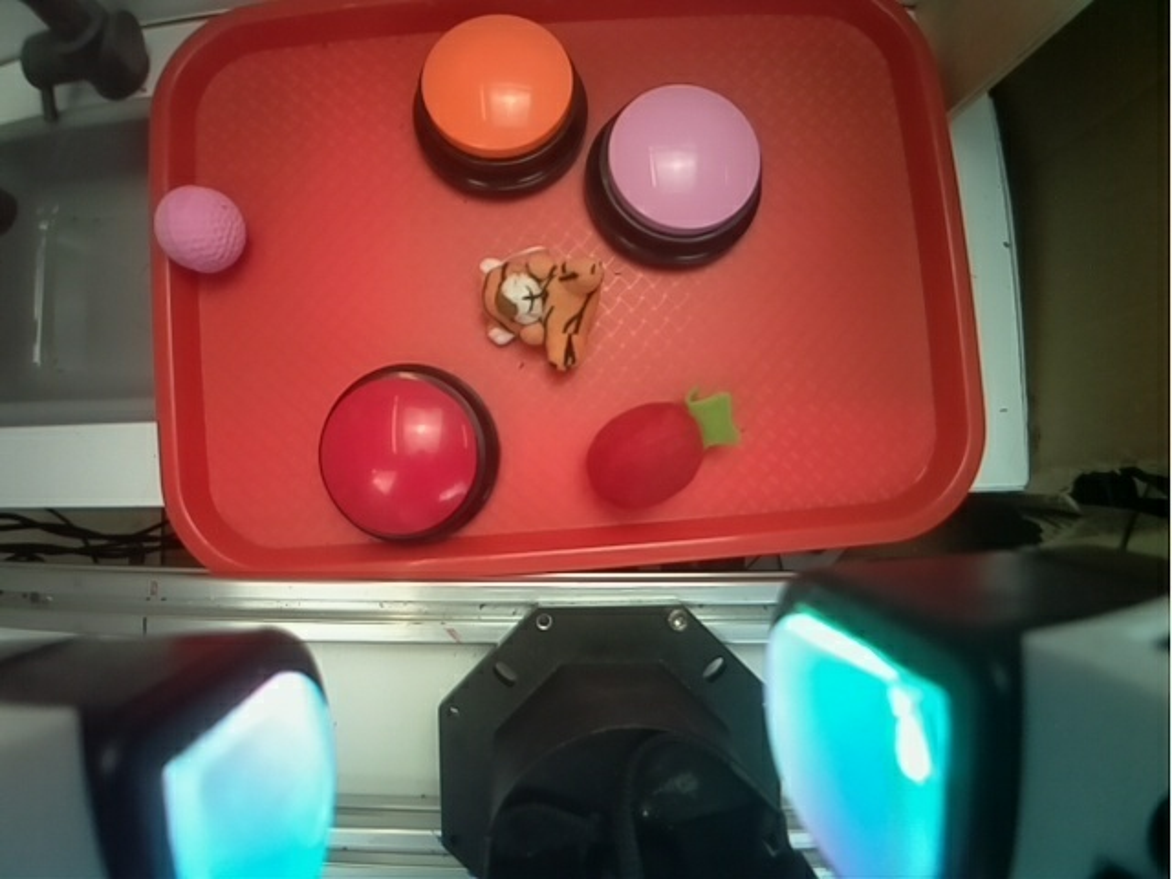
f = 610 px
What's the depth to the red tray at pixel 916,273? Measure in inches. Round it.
12
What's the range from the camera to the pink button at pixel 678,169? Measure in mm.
275
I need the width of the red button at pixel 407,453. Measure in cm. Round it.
8
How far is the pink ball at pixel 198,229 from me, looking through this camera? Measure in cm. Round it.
27
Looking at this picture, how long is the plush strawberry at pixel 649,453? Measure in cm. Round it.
7
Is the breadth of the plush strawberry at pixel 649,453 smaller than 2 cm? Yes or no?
No
